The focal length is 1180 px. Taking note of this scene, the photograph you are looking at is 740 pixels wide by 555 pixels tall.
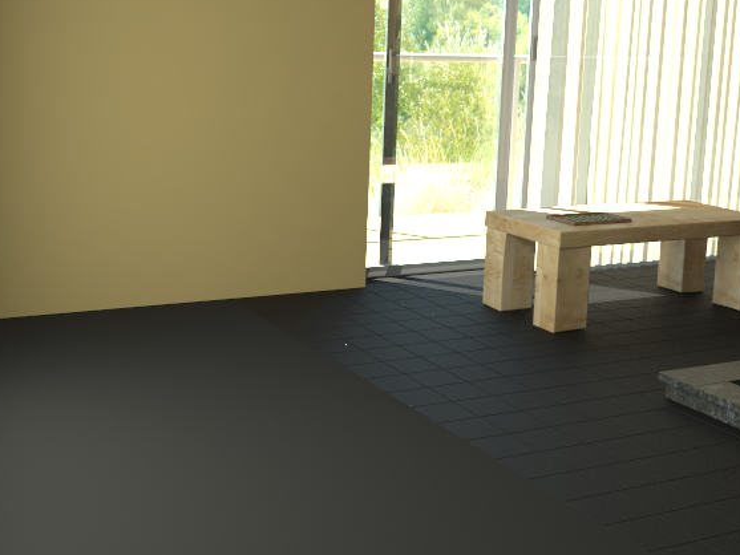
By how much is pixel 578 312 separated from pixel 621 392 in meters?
0.77

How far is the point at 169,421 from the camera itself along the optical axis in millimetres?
3473

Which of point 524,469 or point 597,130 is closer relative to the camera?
point 524,469

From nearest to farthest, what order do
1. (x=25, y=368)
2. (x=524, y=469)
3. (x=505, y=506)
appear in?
1. (x=505, y=506)
2. (x=524, y=469)
3. (x=25, y=368)

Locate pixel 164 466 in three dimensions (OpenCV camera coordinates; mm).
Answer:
(-542, 497, 3134)

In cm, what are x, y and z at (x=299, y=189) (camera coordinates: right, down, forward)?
(-30, -38, 500)

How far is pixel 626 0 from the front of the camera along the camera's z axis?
557cm

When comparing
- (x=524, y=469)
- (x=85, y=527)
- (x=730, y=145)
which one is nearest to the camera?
(x=85, y=527)

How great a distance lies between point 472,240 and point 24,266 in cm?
216

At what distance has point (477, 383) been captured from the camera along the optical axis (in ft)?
12.9

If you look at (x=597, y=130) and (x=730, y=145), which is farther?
(x=730, y=145)

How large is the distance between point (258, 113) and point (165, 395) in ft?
5.09

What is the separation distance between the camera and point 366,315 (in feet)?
15.6

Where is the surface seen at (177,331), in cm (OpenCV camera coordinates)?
(-72, 20, 443)

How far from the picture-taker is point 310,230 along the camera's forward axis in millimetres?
5063

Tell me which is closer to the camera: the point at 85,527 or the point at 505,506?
the point at 85,527

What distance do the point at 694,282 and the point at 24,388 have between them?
120 inches

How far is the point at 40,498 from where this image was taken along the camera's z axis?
114 inches

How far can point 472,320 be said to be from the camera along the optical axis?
474 centimetres

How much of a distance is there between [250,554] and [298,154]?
2.57 meters

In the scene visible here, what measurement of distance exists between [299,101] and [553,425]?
1986mm

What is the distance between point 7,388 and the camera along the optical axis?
12.2 feet

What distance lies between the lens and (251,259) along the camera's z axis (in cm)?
496
